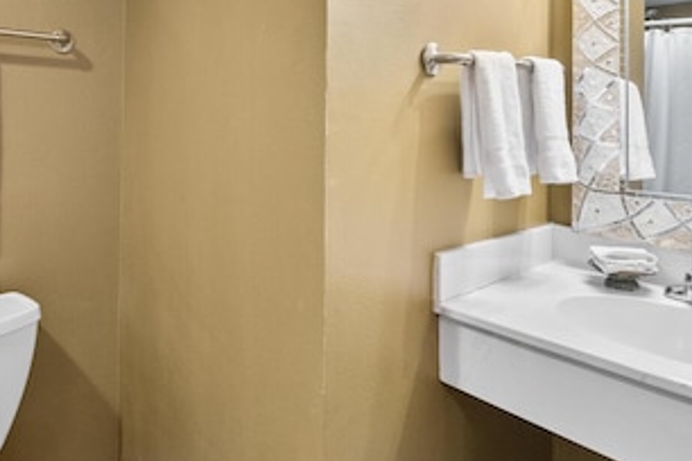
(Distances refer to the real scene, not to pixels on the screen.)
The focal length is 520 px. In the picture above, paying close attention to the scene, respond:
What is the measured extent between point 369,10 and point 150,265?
101 cm

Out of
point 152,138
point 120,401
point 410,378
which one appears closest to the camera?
point 410,378

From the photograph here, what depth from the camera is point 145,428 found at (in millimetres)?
1656

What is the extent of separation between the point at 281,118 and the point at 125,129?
0.84 m

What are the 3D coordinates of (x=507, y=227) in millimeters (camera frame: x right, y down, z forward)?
(415, -27, 1451)

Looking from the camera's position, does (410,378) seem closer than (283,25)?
No

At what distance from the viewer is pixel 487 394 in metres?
1.20

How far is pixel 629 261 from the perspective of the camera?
136 cm

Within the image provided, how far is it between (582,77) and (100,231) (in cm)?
153

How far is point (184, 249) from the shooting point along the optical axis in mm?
1395

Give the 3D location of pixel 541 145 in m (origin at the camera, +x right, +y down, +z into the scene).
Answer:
(0.45, -0.22, 1.28)

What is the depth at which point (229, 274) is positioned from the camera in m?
1.24

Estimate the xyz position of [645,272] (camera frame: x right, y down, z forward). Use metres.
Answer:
(0.70, 0.08, 1.35)

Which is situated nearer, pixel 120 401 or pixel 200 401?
pixel 200 401

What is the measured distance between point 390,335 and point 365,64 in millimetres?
563

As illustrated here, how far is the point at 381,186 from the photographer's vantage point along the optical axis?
3.55 ft

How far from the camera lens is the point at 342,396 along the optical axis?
108 centimetres

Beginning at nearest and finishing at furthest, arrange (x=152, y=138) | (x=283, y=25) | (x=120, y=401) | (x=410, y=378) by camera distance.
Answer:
(x=283, y=25), (x=410, y=378), (x=152, y=138), (x=120, y=401)

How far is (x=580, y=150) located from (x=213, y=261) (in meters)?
1.04

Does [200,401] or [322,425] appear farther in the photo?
[200,401]

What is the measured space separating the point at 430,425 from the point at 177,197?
837 mm

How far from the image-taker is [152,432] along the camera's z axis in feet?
5.31

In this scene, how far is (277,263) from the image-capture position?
1.11 meters
